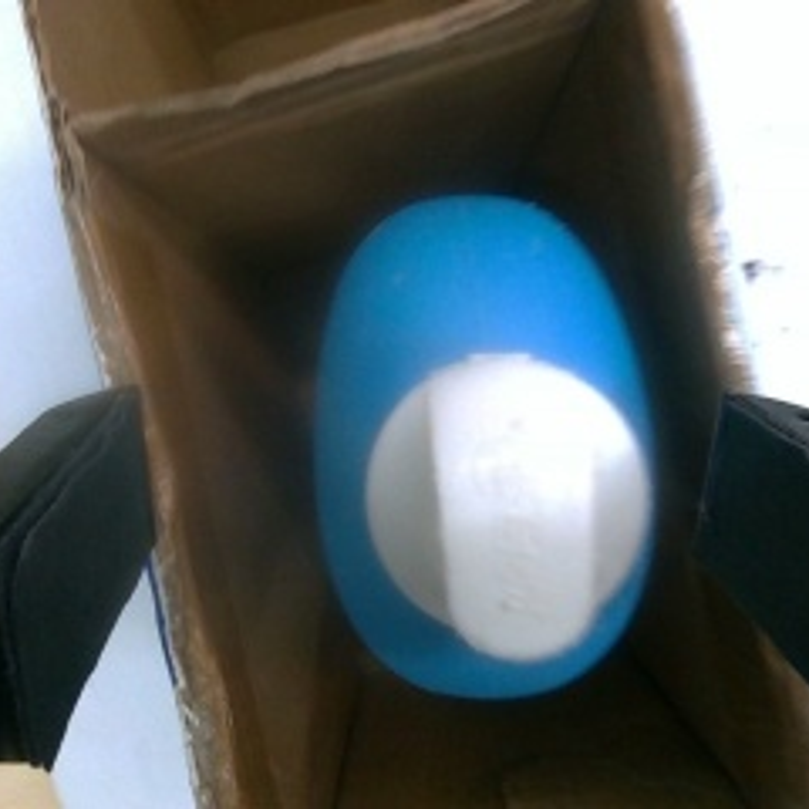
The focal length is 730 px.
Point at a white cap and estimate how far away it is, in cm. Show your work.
Pixel: (510, 487)
Edge pixels: (396, 415), (619, 582)
Size in the image = √((619 - 396)² + (582 - 415)²) = 279 px
True size ≈ 3.2 cm
Depth = focal length × true size / size in the image = 730 × 3.2 / 279 = 8.4 cm
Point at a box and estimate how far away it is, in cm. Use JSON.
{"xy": [261, 119], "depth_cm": 12.9}
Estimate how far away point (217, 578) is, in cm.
13.6
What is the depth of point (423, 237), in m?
0.120
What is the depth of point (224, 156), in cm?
14.0
